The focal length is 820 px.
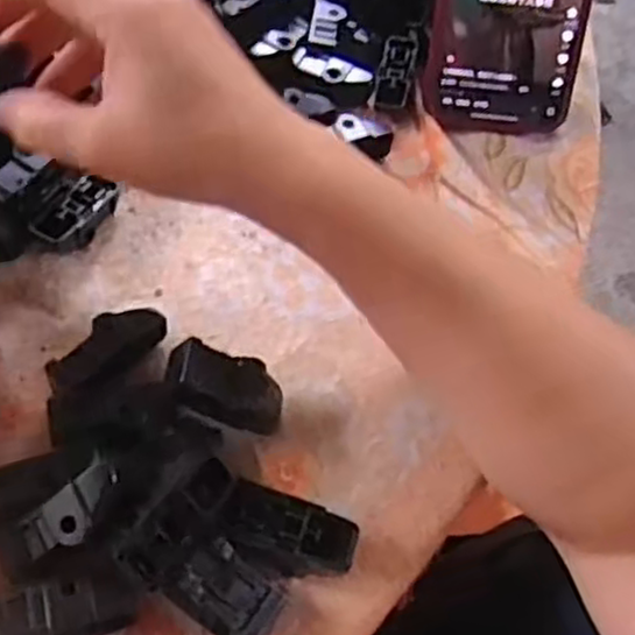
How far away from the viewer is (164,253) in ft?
1.194

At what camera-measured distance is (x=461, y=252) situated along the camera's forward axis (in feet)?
0.923

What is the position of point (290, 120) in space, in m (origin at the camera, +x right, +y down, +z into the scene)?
(-0.009, -0.069, 0.283)

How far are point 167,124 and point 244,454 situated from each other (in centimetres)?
13.4

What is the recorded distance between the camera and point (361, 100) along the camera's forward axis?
0.419m

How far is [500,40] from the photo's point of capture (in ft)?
1.337

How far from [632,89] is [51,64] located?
124.7 centimetres

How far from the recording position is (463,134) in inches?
16.69

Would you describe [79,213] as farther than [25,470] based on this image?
Yes

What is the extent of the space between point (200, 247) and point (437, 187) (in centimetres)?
12.3

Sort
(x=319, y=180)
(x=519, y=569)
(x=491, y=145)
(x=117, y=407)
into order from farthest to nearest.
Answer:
1. (x=491, y=145)
2. (x=519, y=569)
3. (x=117, y=407)
4. (x=319, y=180)

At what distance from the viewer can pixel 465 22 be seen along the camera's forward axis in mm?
403

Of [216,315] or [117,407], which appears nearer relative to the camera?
[117,407]

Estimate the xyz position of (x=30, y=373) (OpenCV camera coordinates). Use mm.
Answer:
(-116, 22, 327)

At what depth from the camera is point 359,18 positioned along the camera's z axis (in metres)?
0.437

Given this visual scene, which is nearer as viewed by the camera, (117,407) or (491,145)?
(117,407)

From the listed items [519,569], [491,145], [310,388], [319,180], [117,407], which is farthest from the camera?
[491,145]

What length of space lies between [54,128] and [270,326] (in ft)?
0.430

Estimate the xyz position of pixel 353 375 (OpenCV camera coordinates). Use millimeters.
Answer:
(14, 24, 346)

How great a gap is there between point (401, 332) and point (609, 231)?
3.470ft

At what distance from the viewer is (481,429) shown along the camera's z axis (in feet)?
1.035

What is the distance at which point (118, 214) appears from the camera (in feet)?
1.215

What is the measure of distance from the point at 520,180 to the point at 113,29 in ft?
0.762
